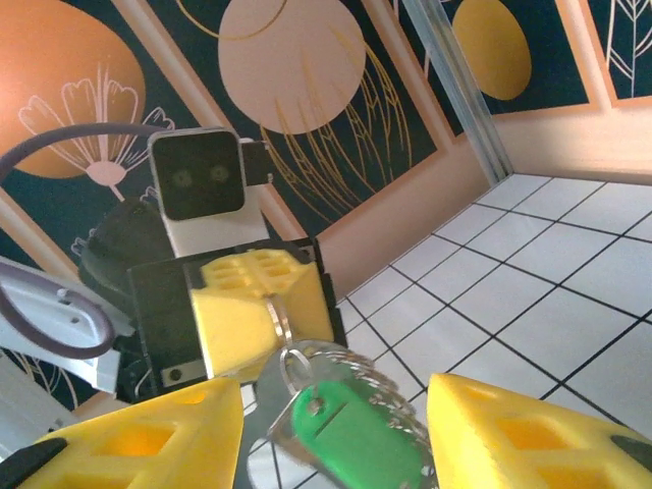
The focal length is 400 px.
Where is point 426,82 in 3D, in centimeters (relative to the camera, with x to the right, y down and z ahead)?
(18.8, -31.2, 75.0)

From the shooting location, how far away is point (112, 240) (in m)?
0.251

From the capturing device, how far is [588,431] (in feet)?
0.209

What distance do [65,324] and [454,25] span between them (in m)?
0.733

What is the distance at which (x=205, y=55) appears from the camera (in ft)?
2.131

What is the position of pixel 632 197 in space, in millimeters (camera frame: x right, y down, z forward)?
(403, -68, 524)

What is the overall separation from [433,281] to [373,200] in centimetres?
22.1

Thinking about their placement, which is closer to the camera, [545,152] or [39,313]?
[39,313]

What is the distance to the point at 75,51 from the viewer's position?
0.603 metres

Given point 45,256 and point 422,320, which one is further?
point 45,256

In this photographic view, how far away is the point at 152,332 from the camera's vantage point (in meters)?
0.191

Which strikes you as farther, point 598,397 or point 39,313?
point 598,397

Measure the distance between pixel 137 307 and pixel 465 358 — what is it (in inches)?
15.19

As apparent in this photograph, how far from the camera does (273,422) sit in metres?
0.123

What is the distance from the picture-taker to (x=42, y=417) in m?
0.387

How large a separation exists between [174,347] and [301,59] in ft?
2.031

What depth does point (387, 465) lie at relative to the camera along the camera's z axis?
0.394 feet

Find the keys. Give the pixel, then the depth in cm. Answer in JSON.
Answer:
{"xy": [351, 433], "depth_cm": 11.9}
